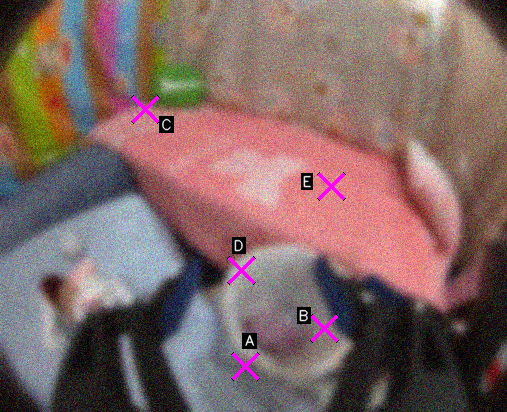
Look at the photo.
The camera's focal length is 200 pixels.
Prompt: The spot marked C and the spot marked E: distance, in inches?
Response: Approximately 40.9 in

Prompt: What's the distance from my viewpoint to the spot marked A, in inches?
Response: Approximately 8.2 in

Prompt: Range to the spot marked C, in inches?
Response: Approximately 34.2 in

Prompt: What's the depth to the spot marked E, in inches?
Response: Approximately 20.5 in

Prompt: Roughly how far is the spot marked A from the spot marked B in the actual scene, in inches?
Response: Approximately 8.3 in

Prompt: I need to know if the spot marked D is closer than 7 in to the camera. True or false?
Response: False

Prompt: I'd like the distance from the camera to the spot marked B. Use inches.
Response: Approximately 13.5 in

